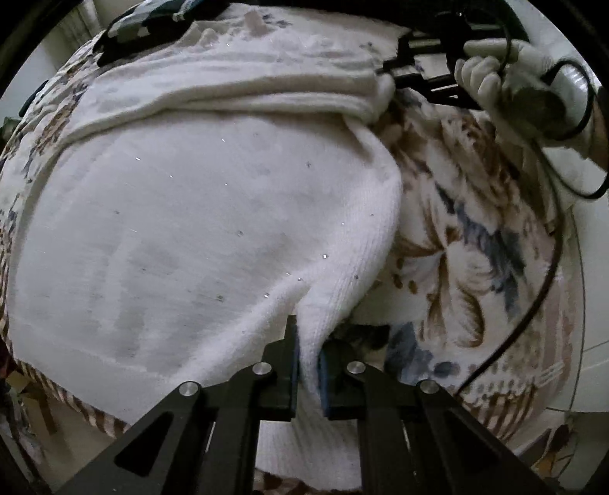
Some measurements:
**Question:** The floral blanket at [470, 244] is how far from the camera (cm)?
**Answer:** 18 cm

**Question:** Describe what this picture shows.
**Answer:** A black gripper pinches part of a white garment spread over a floral-patterned cloth, while a gloved hand with a second black device and a cable is at the upper right.

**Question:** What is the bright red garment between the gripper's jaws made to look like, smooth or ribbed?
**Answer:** The garment is white, not red; it looks ribbed.

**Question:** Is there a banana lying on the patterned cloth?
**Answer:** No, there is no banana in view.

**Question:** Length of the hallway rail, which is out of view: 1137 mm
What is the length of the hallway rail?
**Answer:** The hallway rail is 1137 mm long.

